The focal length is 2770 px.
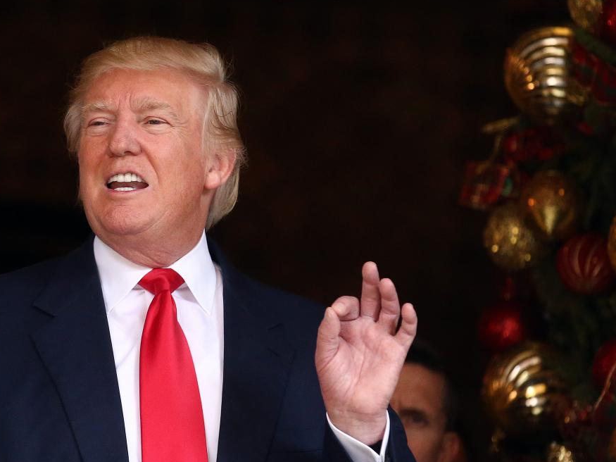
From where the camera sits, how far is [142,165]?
5029 mm

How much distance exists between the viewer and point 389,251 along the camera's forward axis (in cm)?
1215

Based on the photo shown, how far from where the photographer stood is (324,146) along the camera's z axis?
12131mm

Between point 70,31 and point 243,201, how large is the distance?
3.63ft

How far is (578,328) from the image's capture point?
702 centimetres

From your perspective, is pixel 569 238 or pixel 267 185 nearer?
pixel 569 238

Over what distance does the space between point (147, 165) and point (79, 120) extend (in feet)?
1.49

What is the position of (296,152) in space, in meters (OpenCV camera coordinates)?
(-0.05, -0.34, 12.10)

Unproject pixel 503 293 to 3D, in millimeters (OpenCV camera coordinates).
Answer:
(547, 174, 7755)

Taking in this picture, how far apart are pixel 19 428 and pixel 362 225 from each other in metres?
7.57

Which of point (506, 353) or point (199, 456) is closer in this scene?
point (199, 456)

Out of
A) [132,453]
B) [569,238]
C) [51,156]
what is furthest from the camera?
[51,156]

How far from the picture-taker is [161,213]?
5.03 m

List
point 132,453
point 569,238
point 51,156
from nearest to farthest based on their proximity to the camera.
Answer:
point 132,453, point 569,238, point 51,156

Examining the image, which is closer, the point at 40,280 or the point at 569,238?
the point at 40,280

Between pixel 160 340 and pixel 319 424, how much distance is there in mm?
361

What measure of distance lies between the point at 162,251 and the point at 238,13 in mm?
6937

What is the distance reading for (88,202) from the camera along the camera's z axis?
5.08 meters

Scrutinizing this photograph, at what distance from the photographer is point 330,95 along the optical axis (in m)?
12.1

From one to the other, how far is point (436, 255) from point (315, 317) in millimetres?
6859

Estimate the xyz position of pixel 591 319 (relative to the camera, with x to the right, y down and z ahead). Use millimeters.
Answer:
(710, 222, 6962)

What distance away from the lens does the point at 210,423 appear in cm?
477

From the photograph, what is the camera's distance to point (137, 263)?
513 centimetres
